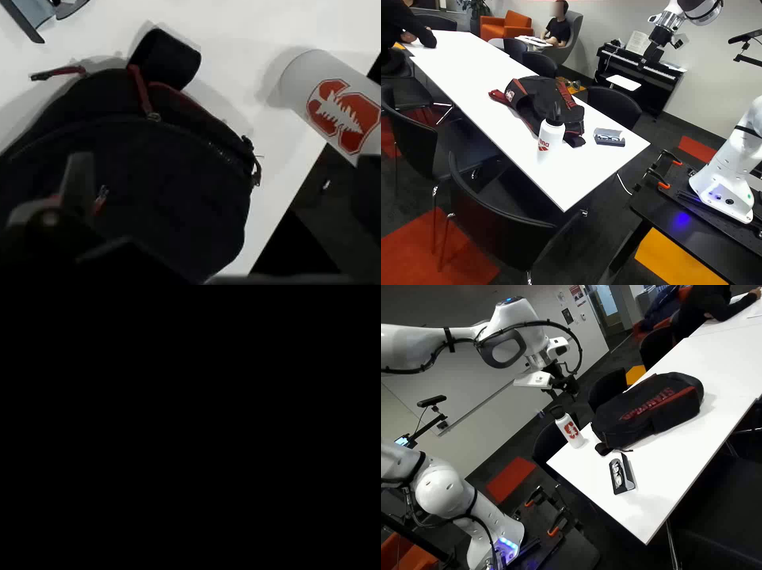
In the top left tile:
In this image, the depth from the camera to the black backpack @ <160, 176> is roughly 17.4 in.
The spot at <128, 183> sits 17.1 in from the camera.
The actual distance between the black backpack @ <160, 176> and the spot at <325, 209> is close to 68.9 in.
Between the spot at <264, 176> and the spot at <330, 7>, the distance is 10.5 in.
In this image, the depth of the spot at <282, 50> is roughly 25.4 in.
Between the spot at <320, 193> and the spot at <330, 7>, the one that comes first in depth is the spot at <330, 7>.
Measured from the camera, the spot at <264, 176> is 29.9 in away.
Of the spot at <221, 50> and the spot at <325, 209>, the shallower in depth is the spot at <221, 50>.
